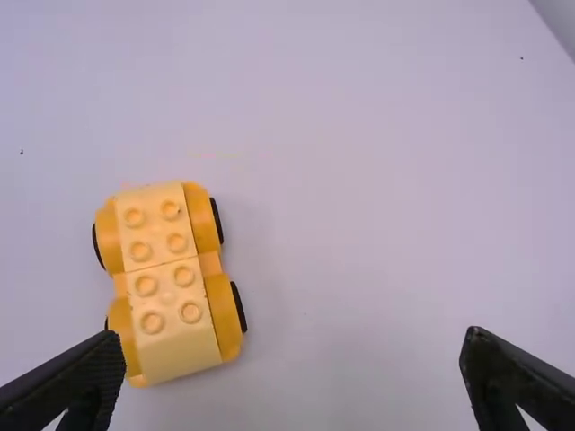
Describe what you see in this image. A yellow and orange toy vehicle with studs on top sits on a pale, plain surface, with dark gripper fingers showing at the lower left and right.
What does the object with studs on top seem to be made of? Plastic
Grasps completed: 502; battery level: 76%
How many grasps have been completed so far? 502 grasps have been completed.
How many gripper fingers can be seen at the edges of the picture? Two
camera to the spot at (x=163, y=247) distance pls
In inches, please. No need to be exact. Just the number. 6
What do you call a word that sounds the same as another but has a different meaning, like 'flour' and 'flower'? It is called a homophone.
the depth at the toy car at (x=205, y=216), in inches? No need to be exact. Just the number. 7
